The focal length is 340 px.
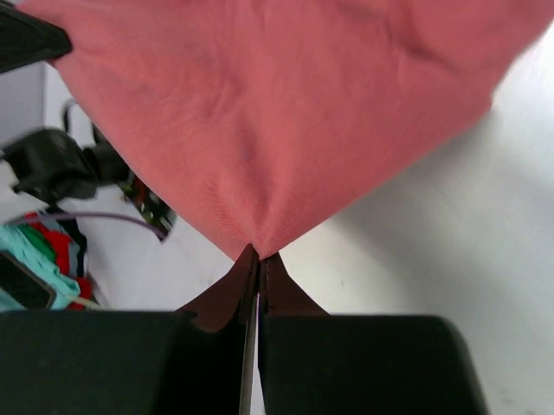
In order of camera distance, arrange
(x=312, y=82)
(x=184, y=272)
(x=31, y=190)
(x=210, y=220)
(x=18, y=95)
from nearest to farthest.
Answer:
(x=210, y=220), (x=312, y=82), (x=31, y=190), (x=184, y=272), (x=18, y=95)

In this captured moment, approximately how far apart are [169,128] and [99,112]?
0.049 m

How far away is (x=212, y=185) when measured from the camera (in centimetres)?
18.8

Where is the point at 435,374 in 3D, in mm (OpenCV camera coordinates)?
(14, 15, 30)

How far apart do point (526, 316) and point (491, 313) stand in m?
0.022

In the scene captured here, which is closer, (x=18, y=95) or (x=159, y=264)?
(x=159, y=264)

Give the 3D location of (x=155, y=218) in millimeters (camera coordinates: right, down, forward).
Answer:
(-185, 8, 514)

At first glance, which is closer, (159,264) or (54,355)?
(54,355)

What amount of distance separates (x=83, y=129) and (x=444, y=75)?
0.591 meters

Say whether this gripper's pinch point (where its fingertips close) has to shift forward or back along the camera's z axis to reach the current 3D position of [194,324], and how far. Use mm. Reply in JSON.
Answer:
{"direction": "back", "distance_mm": 109}

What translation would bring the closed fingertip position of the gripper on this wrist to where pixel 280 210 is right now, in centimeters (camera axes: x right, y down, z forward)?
(0.8, -1.8, 1.6)

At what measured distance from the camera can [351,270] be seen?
1.062ft

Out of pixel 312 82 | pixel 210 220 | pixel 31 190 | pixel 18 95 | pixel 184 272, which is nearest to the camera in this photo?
pixel 210 220

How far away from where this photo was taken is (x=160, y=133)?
0.210m

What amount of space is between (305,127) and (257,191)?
64 millimetres

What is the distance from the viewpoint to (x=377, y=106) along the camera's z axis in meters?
0.218

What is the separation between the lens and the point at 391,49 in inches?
8.81

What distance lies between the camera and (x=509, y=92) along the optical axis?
0.215 m

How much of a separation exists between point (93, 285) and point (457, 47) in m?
0.830

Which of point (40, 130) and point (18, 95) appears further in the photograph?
point (18, 95)

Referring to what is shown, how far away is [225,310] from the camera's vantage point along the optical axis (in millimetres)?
75

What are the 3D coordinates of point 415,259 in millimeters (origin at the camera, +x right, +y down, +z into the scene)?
(115, 39, 282)

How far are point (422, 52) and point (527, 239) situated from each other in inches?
5.70

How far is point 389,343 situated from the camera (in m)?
0.031

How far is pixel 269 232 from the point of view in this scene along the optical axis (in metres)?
0.151

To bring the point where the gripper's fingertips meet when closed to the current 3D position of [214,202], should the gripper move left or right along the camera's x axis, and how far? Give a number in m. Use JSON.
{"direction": "left", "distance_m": 0.028}

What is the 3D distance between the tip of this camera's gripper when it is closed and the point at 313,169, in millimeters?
68
